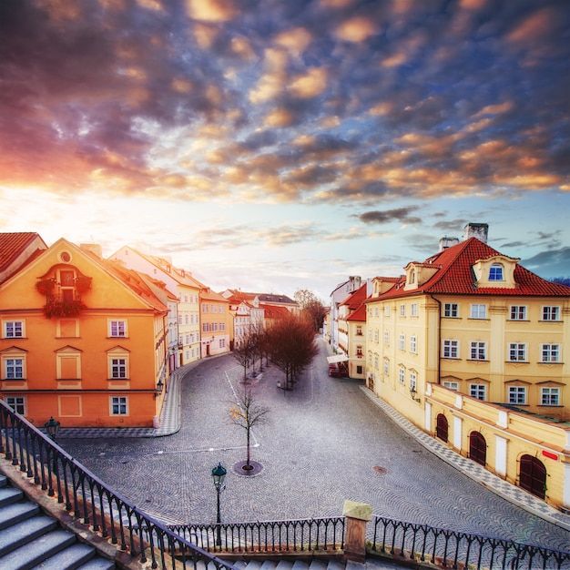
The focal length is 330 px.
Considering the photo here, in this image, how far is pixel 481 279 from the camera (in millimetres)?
20328

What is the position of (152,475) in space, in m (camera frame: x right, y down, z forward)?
(-5.77, 8.30, 14.44)

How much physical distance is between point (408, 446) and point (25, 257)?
26694mm

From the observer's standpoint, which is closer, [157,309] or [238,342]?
[157,309]

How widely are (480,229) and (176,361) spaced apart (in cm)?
3317

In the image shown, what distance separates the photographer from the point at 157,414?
2062cm

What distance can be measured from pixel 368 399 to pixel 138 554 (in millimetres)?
26389

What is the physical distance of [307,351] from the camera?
34438 mm

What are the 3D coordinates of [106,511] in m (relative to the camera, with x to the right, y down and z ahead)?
(-5.37, 6.79, 9.95)

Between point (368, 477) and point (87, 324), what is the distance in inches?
686

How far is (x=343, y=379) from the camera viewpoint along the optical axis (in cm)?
3706

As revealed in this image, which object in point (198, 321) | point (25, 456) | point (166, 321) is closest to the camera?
point (25, 456)

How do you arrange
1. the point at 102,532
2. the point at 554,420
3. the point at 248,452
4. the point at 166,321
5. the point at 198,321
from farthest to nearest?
the point at 198,321
the point at 166,321
the point at 554,420
the point at 248,452
the point at 102,532

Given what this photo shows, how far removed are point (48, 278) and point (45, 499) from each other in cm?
1761

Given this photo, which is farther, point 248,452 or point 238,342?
point 238,342

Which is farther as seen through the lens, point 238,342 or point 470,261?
point 238,342

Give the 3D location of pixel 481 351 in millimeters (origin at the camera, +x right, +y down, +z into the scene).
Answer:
(12060, 4113, 20391)

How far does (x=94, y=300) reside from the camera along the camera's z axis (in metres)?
19.8

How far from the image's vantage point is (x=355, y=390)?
3198 centimetres

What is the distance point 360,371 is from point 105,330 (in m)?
27.3

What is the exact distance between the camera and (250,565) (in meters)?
8.46

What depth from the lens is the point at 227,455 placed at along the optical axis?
55.1ft

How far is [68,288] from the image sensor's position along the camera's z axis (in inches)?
765
